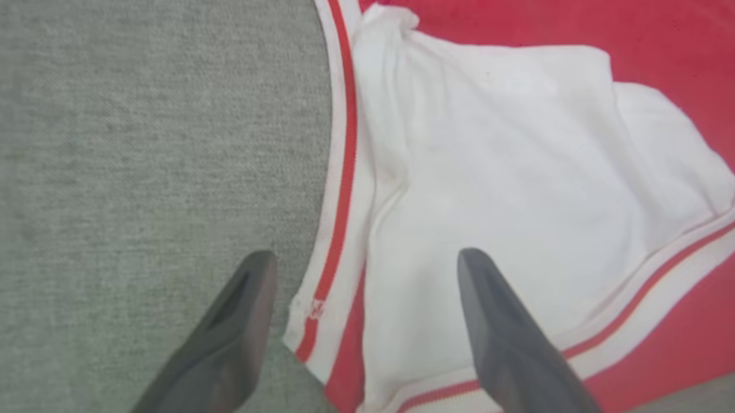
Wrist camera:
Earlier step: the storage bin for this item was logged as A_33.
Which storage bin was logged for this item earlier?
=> Bin A_33
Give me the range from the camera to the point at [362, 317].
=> About 12.9 cm.
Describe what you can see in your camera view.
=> A red and white piece of fabric with striped edging lies partly folded over on a grey textured surface, with two dark gripper fingers at the bottom of the view.
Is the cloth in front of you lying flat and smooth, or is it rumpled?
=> It is rumpled, with creases and parts folded over.
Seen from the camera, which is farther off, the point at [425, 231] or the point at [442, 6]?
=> The point at [442, 6].
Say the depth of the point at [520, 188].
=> About 14.7 cm.
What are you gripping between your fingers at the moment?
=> Nothing, the fingers are apart.
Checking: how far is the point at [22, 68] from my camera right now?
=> About 13.2 cm.
